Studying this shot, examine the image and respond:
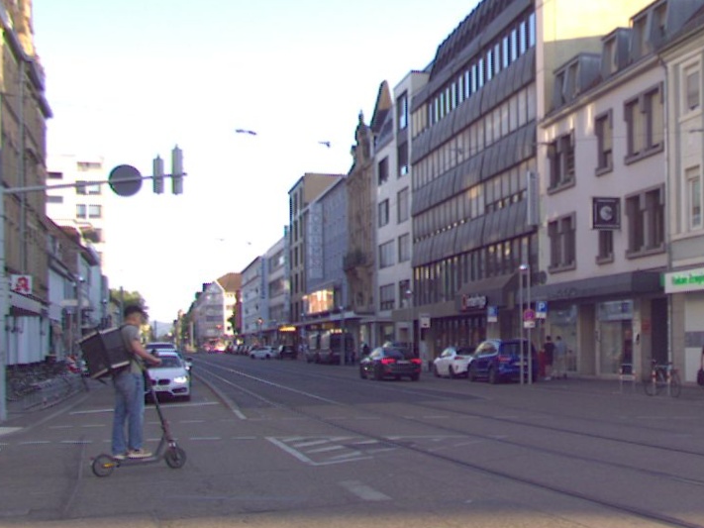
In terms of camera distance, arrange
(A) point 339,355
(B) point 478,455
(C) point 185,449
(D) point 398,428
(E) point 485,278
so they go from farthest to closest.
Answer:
(A) point 339,355
(E) point 485,278
(D) point 398,428
(C) point 185,449
(B) point 478,455

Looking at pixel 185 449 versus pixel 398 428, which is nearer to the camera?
pixel 185 449

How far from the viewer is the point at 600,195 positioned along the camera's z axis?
37920 mm

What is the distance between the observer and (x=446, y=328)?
196ft

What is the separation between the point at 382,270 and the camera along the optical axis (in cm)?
7687

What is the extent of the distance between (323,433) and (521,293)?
72.1 feet

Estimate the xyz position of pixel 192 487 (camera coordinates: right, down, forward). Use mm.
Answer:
(-1475, 2078, 9676)

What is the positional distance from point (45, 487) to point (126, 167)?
14.7m

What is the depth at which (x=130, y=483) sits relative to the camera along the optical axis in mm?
10200

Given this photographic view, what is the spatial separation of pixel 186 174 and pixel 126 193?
4.84 feet

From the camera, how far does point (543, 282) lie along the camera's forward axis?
4214 cm

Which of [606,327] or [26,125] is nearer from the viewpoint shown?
[606,327]

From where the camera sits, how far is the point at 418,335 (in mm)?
67089

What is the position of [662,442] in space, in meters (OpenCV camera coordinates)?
(4.27, 2.37, 13.01)

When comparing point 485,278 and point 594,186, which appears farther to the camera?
point 485,278

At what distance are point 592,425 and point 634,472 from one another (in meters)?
6.49

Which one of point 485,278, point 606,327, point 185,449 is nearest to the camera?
point 185,449

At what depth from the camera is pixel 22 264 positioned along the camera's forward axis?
57.2 m

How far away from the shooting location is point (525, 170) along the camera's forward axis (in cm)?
4619

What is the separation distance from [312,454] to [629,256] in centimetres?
2544

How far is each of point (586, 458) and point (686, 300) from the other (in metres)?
21.6

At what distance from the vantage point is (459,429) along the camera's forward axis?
16086 mm

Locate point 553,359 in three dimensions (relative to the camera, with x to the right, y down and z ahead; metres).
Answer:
(8.34, 3.77, 39.77)
